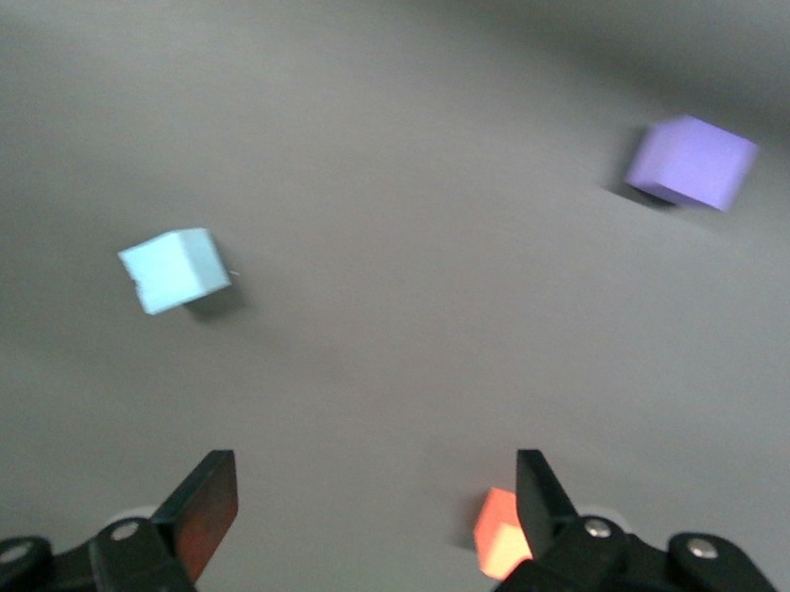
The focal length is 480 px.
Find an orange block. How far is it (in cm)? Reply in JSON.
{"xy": [501, 533], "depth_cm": 47.8}
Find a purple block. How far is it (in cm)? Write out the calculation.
Position in the image: (693, 162)
Edges: (674, 203), (708, 122)
Apparent size = sqrt((708 - 674)^2 + (203 - 122)^2) = 88 px
True size: about 7.2 cm
Depth = focal length * true size / apparent size = 480 * 7.2 / 88 = 39.3 cm
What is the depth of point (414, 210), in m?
0.47
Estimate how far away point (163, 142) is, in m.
0.47
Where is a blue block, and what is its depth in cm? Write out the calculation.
Position in the image: (174, 270)
Edges: (136, 285), (218, 251)
Apparent size = sqrt((218 - 136)^2 + (285 - 251)^2) = 89 px
True size: about 8.3 cm
Depth = focal length * true size / apparent size = 480 * 8.3 / 89 = 44.8 cm
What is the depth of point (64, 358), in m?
0.51
